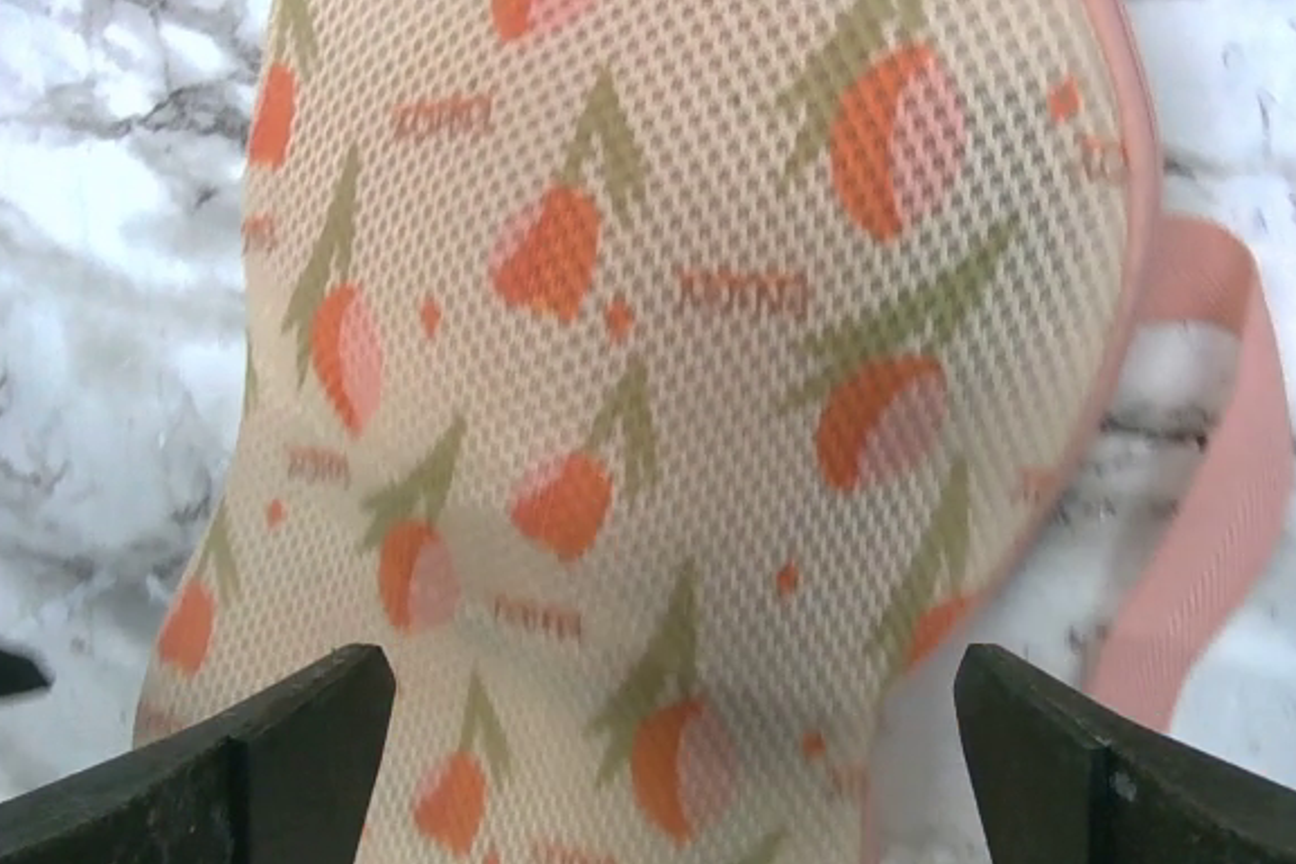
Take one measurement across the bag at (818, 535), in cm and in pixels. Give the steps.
Real size ≈ 22.5 cm
Opposite edges: (205, 535), (1276, 535)
Size in pixels = 1276 − 205 = 1071 px
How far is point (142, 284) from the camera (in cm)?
26.0
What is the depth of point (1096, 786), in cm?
9.6
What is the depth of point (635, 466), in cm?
16.5
